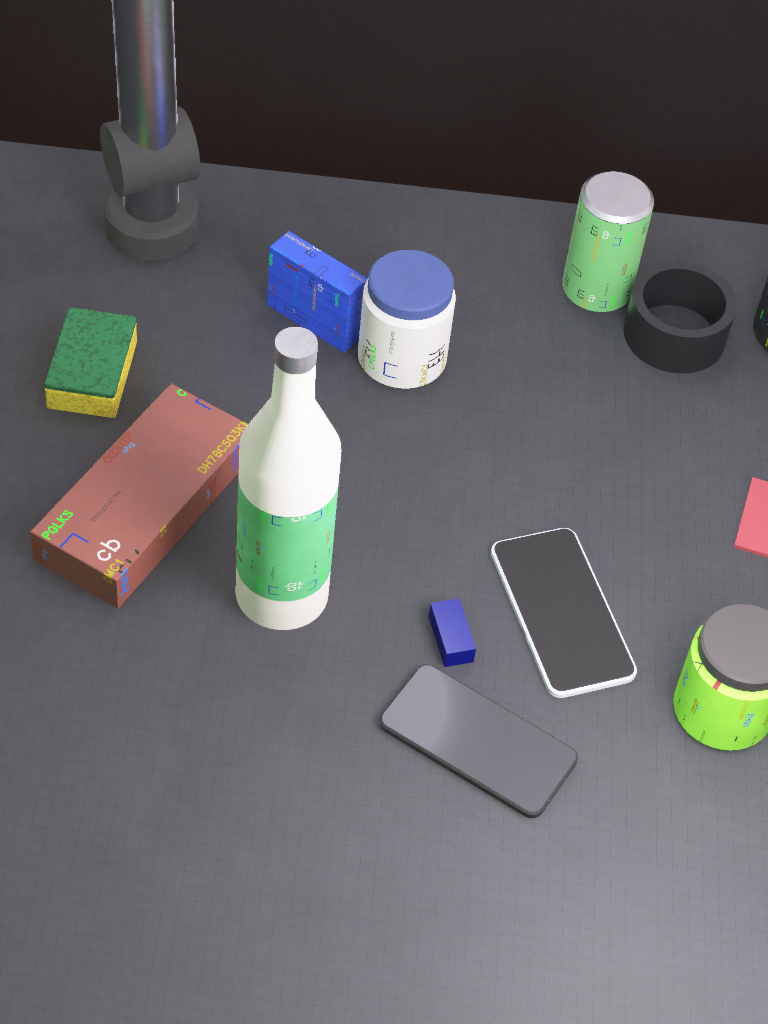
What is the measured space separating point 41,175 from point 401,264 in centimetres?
40.3

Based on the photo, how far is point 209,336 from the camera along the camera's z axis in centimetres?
179.8

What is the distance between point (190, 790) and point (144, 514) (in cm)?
24.0

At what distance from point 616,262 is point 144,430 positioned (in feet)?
1.495

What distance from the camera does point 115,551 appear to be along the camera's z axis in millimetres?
1595

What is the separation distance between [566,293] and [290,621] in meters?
0.457

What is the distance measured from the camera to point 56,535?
1.600 meters

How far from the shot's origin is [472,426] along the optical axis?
175.5cm

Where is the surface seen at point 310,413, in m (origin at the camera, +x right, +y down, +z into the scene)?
(-0.053, -0.071, 1.440)

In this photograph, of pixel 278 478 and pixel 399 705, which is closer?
pixel 278 478

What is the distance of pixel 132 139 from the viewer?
1759mm

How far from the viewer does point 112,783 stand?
4.959 feet

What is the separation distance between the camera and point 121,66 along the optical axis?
5.599ft

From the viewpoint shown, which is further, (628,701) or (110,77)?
(110,77)

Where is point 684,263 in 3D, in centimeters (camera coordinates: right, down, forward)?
(27.6, -22.8, 183.1)

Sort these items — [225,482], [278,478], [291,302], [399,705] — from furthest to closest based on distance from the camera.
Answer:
[291,302], [225,482], [399,705], [278,478]

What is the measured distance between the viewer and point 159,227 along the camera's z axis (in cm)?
182.8
